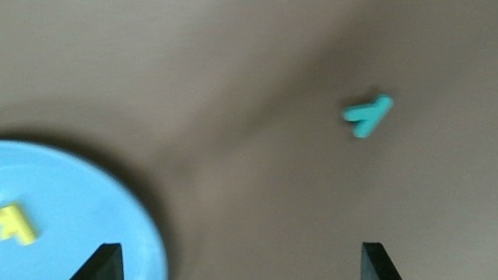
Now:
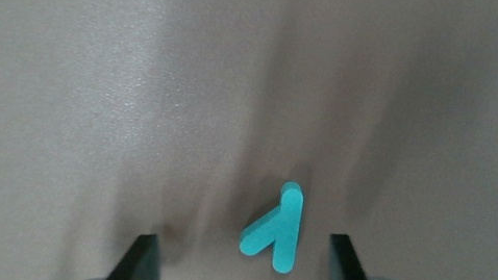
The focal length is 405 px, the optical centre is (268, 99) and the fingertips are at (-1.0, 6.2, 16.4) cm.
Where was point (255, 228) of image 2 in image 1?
[355, 108]
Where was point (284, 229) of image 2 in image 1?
[373, 116]
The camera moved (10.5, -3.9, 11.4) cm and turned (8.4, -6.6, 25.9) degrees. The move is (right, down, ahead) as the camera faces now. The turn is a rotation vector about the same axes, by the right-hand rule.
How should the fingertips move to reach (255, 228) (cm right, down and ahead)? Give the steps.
In image 1: (355, 108)
Lens distortion: small
Corrected for the turn = (355, 108) rotated by (-8.4, 6.6, -25.9) degrees = (413, 116)
Disparity in x = 413 − 255 = 158 px
Pixels from centre = 413 − 268 = 145 px
Depth = (focal length × move right − pixels from centre × move ahead) ÷ disparity = (405 × 10.5 − 145 × 11.4) ÷ 158 = (4252.5 − 1653) ÷ 158 = 2599.5 ÷ 158 = 16.5 cm
Right of the camera = (x − centre x) × depth ÷ focal length = (255 − 268) × 16.5 ÷ 405 = -0.5 cm
Down from the camera = (y − centre y) × depth ÷ focal length = (228 − 99) × 16.5 ÷ 405 = 5.3 cm
Offset = (right, down, depth) − fingertips = (-0.5, 5.3, 16.5) − (-1.0, 6.2, 16.4) = (0.5, -0.9, 0.1) cm
Would closing now pinch that exact spot? yes
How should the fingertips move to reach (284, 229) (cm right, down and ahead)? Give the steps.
In image 1: (373, 116)
Lens distortion: small
Corrected for the turn = (373, 116) rotated by (-8.4, 6.6, -25.9) degrees = (434, 115)
Disparity in x = 434 − 284 = 150 px
Pixels from centre = 434 − 268 = 166 px
Depth = (focal length × move right − pixels from centre × move ahead) ÷ disparity = (405 × 10.5 − 166 × 11.4) ÷ 150 = (4252.5 − 1892.4) ÷ 150 = 2360.1 ÷ 150 = 15.7 cm
Right of the camera = (x − centre x) × depth ÷ focal length = (284 − 268) × 15.7 ÷ 405 = 0.6 cm
Down from the camera = (y − centre y) × depth ÷ focal length = (229 − 99) × 15.7 ÷ 405 = 5.0 cm
Offset = (right, down, depth) − fingertips = (0.6, 5.0, 15.7) − (-1.0, 6.2, 16.4) = (1.6, -1.2, -0.7) cm
Would closing now pinch that exact spot? maybe
